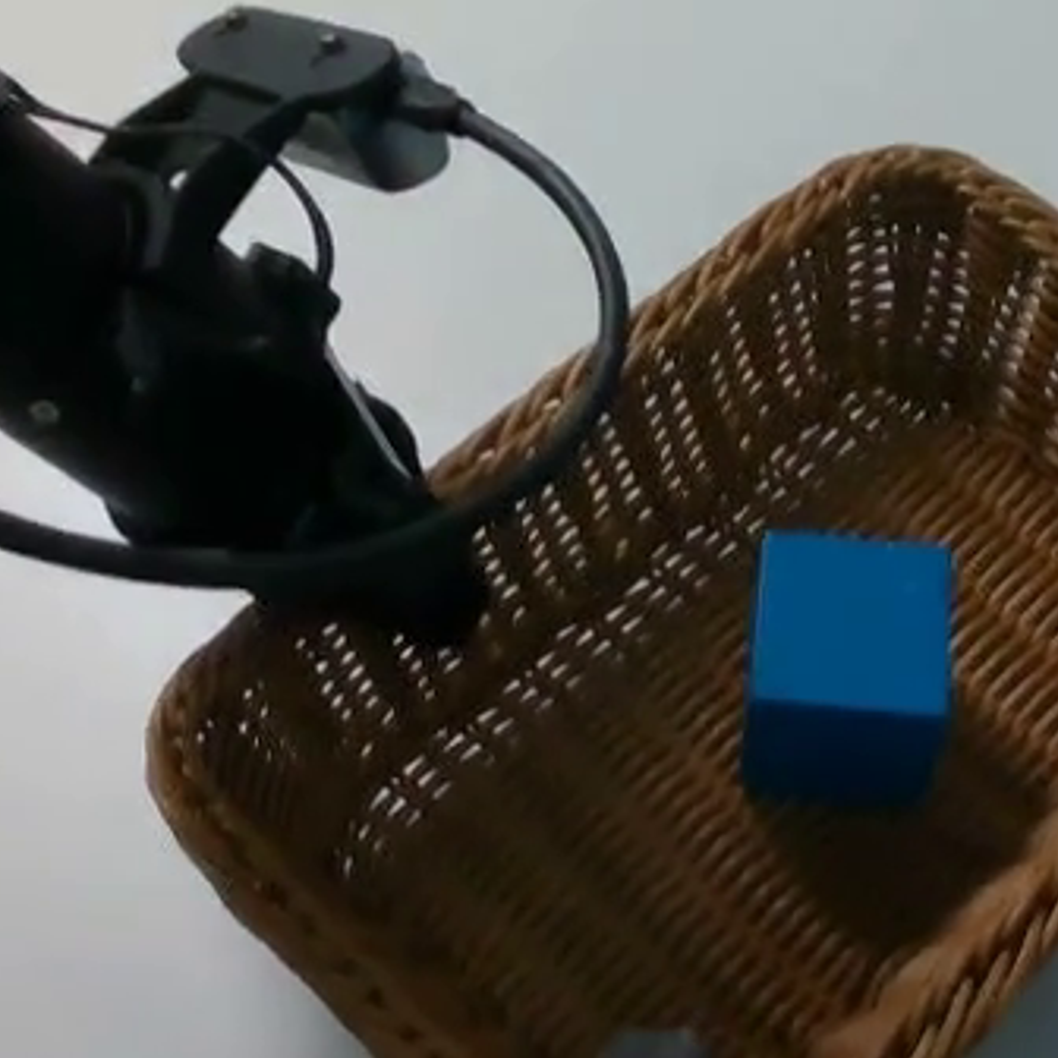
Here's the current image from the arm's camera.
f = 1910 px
> Does the blue cube at x=854, y=662 measure less than 3cm from side to side? Return a boolean.
false
> What distance separates the blue cube at x=854, y=662 from the camera? In cm, please.
48.2
> Actual length of the blue cube at x=854, y=662, please. In cm, please.
7.3
